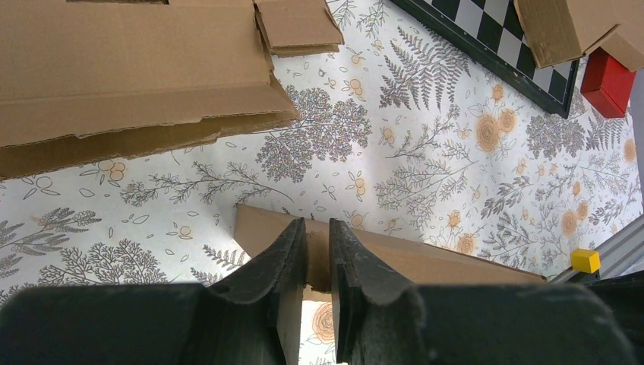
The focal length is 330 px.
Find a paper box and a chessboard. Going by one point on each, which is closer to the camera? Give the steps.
Paper box: pixel (609, 79), depth ~ 48.0 cm
Chessboard: pixel (477, 23), depth ~ 36.2 cm
Compare the depths: 36.2 < 48.0
Closer: chessboard
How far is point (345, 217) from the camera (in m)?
0.316
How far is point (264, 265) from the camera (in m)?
0.091
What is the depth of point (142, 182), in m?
0.239
